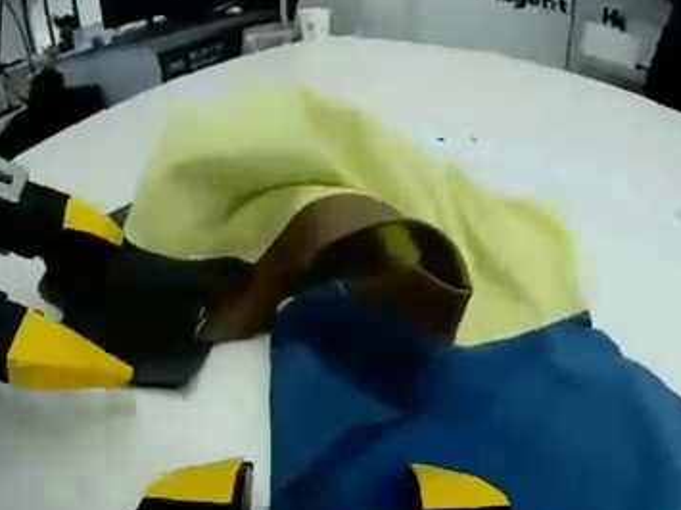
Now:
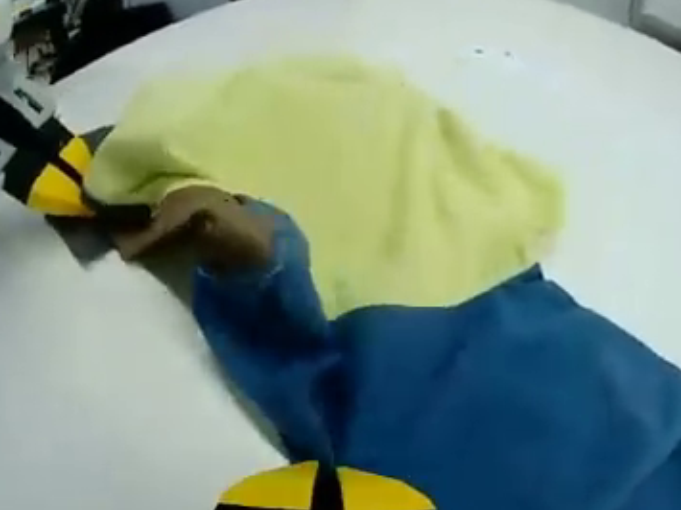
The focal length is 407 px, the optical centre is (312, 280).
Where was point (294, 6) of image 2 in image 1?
[216, 91]
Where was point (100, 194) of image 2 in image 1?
moved
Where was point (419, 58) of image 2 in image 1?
hidden
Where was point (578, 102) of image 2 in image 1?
[577, 197]
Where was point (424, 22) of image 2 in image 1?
[370, 101]
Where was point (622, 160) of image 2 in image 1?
[649, 280]
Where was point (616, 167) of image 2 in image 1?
[647, 297]
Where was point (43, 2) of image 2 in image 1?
out of view
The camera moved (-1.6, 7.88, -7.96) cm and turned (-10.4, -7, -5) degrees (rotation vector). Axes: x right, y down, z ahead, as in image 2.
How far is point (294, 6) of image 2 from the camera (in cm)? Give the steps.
Match in image 1: (216, 91)
Lens distortion: too large to triangulate
Depth by eye ≈ 52.4 cm
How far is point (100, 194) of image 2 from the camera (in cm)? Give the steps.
Match in image 1: it moved, so can't triangulate
Depth by eye ≈ 19.8 cm
